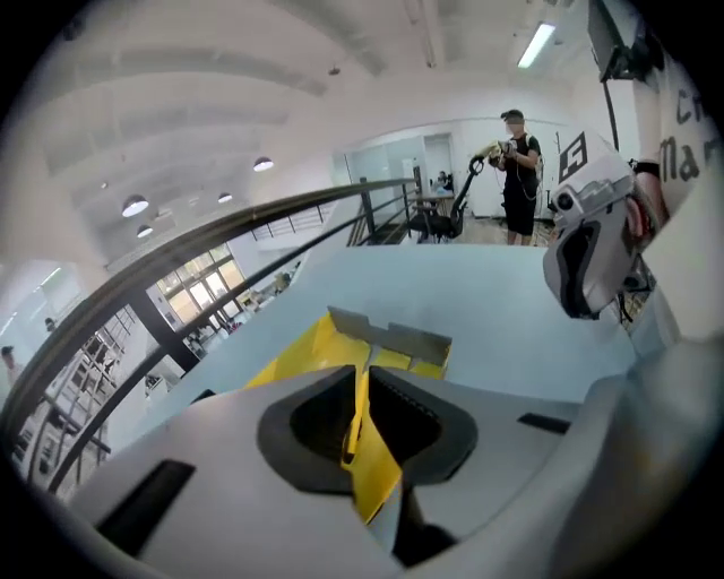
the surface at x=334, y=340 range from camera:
0.259 m
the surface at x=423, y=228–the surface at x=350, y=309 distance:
1.602 m
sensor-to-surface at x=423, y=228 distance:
1.648 m
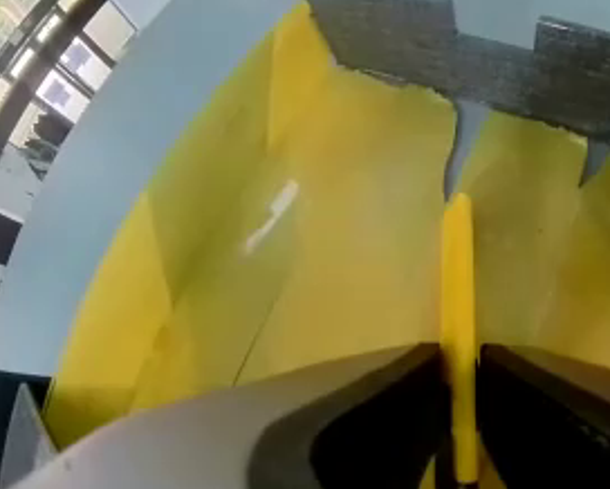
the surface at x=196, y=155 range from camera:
0.156 m
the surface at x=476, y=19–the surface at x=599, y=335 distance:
0.174 m
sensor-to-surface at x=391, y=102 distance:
0.143 m
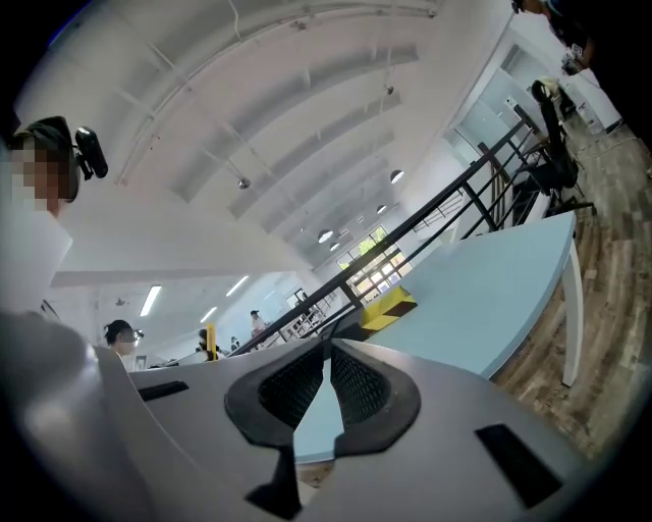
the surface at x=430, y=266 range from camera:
0.687 m
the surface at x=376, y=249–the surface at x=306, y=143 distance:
3.359 m
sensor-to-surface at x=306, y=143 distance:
3.017 m
